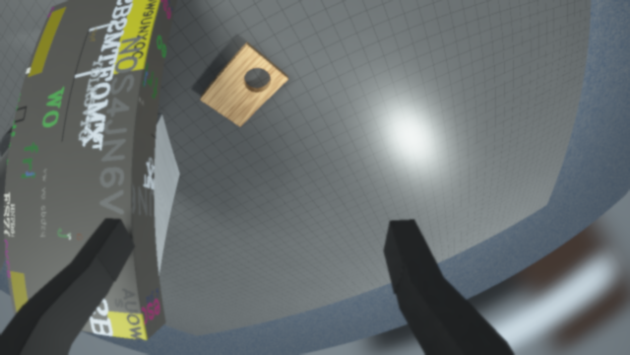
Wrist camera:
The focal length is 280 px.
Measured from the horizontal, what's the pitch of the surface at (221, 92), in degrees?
0°
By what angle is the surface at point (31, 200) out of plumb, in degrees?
36°
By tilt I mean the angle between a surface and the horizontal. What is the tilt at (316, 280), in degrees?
0°
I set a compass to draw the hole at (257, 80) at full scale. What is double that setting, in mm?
22 mm
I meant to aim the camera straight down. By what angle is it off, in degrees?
45°
